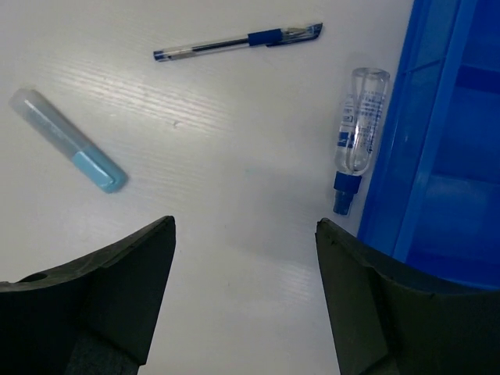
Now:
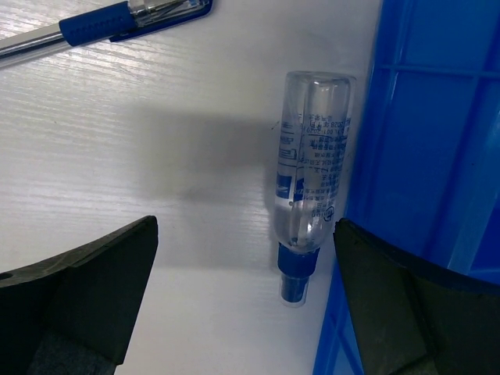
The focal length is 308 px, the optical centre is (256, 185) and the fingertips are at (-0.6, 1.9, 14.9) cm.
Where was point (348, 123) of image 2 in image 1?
[384, 97]
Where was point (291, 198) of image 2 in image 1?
[347, 146]
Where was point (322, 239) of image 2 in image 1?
[364, 169]
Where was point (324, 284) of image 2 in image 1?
[359, 213]
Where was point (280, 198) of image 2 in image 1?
[340, 146]
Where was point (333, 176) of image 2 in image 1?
[374, 124]
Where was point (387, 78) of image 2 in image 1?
[405, 79]
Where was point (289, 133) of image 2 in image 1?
[349, 106]
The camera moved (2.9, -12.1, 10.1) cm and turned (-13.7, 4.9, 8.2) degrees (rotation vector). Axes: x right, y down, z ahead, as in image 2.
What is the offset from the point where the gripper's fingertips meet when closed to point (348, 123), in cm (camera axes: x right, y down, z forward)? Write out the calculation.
In image 1: (384, 97)
Lens distortion: small
Corrected for the turn = (384, 97) rotated by (13.7, -4.9, -8.2) degrees = (346, -3)
Disparity in y = -3 - 123 = -126 px
Pixels from centre = -3 - 185 = -188 px
Depth = (focal length * move down - pixels from centre * move ahead) / disparity = (308 * (-12.1) - (-188) * 10.1) / (-126) = (-3726.8 - (-1898.8)) / (-126) = -1828 / (-126) = 14.5 cm
Right of the camera = (x - centre x) * depth / focal length = (348 - 256) * 14.5 / 308 = 4.3 cm
Down from the camera = (y - centre y) * depth / focal length = (123 - 185) * 14.5 / 308 = -2.9 cm
Offset = (right, down, depth) - fingertips = (4.3, -2.9, 14.5) - (-0.6, 1.9, 14.9) = (4.9, -4.8, -0.4) cm
Would closing now pinch that exact spot? no
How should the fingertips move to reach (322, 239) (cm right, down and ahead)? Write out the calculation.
In image 1: (364, 169)
Lens distortion: small
Corrected for the turn = (364, 169) rotated by (13.7, -4.9, -8.2) degrees = (331, 80)
Disparity in y = 80 - 239 = -159 px
Pixels from centre = 80 - 185 = -105 px
Depth = (focal length * move down - pixels from centre * move ahead) / disparity = (308 * (-12.1) - (-105) * 10.1) / (-159) = (-3726.8 - (-1060.5)) / (-159) = -2666.3 / (-159) = 16.8 cm
Right of the camera = (x - centre x) * depth / focal length = (322 - 256) * 16.8 / 308 = 3.6 cm
Down from the camera = (y - centre y) * depth / focal length = (239 - 185) * 16.8 / 308 = 2.9 cm
Offset = (right, down, depth) - fingertips = (3.6, 2.9, 16.8) - (-0.6, 1.9, 14.9) = (4.2, 1.0, 1.9) cm
Would closing now pinch that exact spot? no
